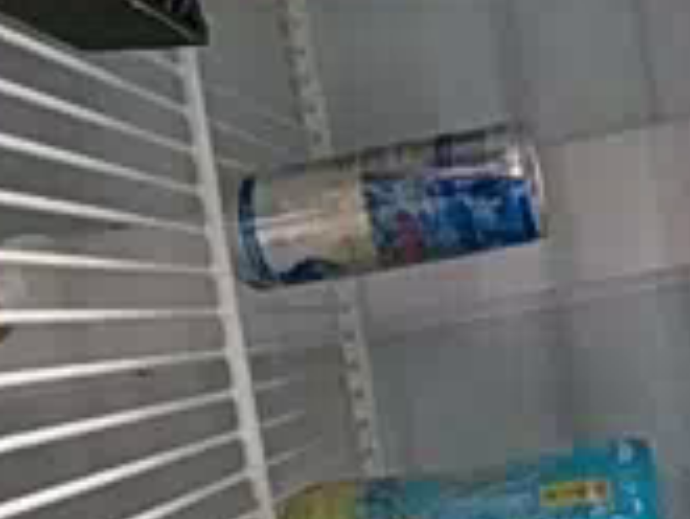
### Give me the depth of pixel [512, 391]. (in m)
0.543m

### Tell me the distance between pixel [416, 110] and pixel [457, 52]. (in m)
0.044m

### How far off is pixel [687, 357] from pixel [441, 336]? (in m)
0.150m

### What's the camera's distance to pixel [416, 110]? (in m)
0.567m

